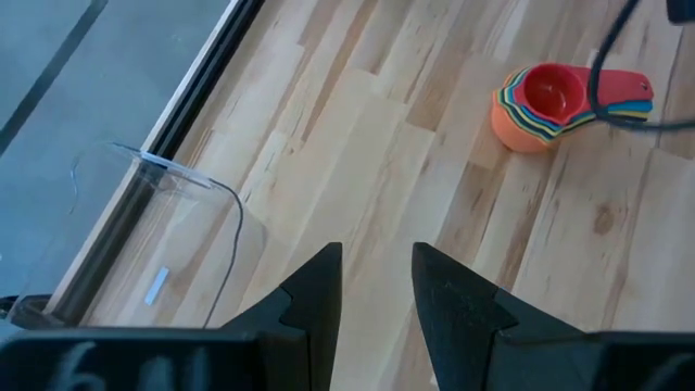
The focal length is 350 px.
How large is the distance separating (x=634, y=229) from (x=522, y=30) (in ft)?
0.863

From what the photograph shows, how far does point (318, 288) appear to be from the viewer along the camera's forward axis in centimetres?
7.4

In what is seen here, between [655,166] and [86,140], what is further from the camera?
[86,140]

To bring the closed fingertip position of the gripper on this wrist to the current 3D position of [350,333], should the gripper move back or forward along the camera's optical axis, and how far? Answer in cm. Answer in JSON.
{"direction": "forward", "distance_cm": 24.8}

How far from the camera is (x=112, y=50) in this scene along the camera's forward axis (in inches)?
60.74

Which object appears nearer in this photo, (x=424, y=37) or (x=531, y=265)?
(x=531, y=265)

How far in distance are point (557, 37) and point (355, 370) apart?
45.1 centimetres

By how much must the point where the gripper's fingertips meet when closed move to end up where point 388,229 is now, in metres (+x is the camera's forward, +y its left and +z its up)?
(0.272, -0.031, -0.015)

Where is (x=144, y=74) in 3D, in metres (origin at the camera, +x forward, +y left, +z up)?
(1.497, 0.880, 0.534)

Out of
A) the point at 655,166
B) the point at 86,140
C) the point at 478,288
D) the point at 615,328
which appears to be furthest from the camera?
the point at 86,140

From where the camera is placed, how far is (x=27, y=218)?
135.7 cm

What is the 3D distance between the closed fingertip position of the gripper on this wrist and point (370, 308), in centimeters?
27.0

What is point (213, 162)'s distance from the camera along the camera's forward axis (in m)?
0.414

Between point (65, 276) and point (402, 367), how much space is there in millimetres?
376

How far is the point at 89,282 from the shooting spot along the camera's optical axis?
37.9 cm

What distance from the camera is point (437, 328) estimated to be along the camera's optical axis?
3.33 inches

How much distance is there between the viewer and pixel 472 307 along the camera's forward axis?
67 mm

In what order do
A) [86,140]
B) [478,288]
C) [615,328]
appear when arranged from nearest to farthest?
[478,288] < [615,328] < [86,140]

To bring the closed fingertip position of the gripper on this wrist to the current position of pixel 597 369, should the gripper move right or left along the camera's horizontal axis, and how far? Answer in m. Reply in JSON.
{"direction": "right", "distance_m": 0.017}

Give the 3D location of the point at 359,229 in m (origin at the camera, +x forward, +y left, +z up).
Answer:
(0.383, -0.011, -0.034)

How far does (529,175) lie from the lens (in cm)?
38.5

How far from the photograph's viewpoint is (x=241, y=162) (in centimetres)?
41.2

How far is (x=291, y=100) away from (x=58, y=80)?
1.674 meters

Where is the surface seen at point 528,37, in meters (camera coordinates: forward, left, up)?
(0.428, -0.220, 0.198)

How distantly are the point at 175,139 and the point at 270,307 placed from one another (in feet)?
1.353

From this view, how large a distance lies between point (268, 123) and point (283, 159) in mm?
51

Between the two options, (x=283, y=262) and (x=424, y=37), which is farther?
(x=424, y=37)
